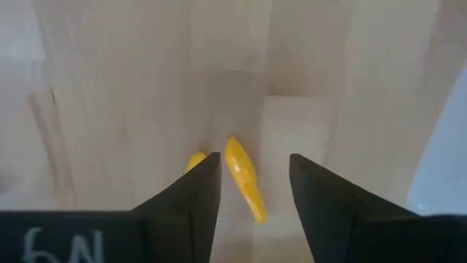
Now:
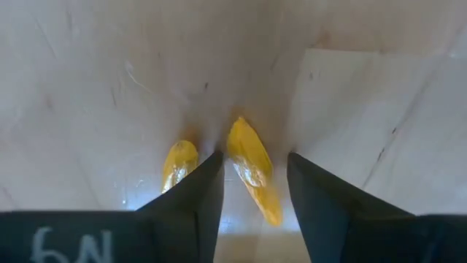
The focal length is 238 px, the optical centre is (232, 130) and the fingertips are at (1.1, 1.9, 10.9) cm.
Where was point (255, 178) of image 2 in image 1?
[244, 176]
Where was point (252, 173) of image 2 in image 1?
[242, 173]
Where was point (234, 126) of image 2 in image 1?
[228, 141]
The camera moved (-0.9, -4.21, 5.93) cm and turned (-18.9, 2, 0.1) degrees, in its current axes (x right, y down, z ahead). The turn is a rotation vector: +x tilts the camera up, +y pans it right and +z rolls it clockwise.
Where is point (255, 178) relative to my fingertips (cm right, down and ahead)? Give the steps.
Match in image 1: (244, 176)
Lens distortion: small
Without the rotation = (244, 176) rotated by (18.9, -2, -0.1) degrees = (236, 97)
Disparity in y = 97 - 178 = -81 px
Pixels from centre = 97 - 130 = -33 px
Depth = (focal length * move down - pixels from centre * move ahead) / disparity = (238 * (-4.21) - (-33) * 5.93) / (-81) = (-1001.98 - (-195.69)) / (-81) = -806.29 / (-81) = 10.0 cm
Right of the camera = (x - centre x) * depth / focal length = (255 - 232) * 10.0 / 238 = 1.0 cm
Down from the camera = (y - centre y) * depth / focal length = (178 - 130) * 10.0 / 238 = 2.0 cm
From the fingertips = (right, down, depth) - fingertips = (1.0, 2.0, 10.0) - (1.1, 1.9, 10.9) = (-0.1, 0.1, -0.9) cm
Would the fingertips close on that exact spot? yes
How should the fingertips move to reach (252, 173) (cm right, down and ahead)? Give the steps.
Match in image 1: (242, 173)
Lens distortion: small
Without the rotation = (242, 173) rotated by (18.9, -2, -0.1) degrees = (234, 94)
Disparity in y = 94 - 173 = -79 px
Pixels from centre = 94 - 130 = -36 px
Depth = (focal length * move down - pixels from centre * move ahead) / disparity = (238 * (-4.21) - (-36) * 5.93) / (-79) = (-1001.98 - (-213.48)) / (-79) = -788.5 / (-79) = 10.0 cm
Right of the camera = (x - centre x) * depth / focal length = (252 - 232) * 10.0 / 238 = 0.8 cm
Down from the camera = (y - centre y) * depth / focal length = (173 - 130) * 10.0 / 238 = 1.8 cm
From the fingertips = (right, down, depth) - fingertips = (0.8, 1.8, 10.0) - (1.1, 1.9, 10.9) = (-0.3, -0.1, -0.9) cm
Would the fingertips close on that exact spot? yes
